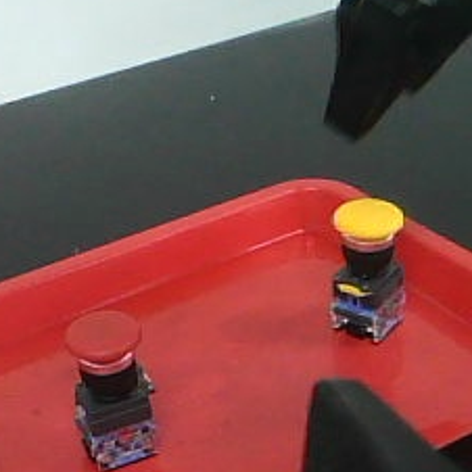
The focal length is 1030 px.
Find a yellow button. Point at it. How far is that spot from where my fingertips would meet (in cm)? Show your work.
Where the fingertips would meet: at (119, 451), depth ≈ 12.0 cm
Yellow button: at (368, 220), depth ≈ 58.0 cm
Forward = object depth − fingertip depth = 58.0 − 12.0 = 46.0 cm
Right of the fingertips ≈ 14.1 cm
Down from the fingertips ≈ -1.5 cm
Distance = √(forward² + right² + down²) = √(46.0² + 14.1² + (-1.5)²) = 48.1 cm
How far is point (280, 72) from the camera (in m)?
1.000
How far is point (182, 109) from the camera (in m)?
0.949
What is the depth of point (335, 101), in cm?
52.5
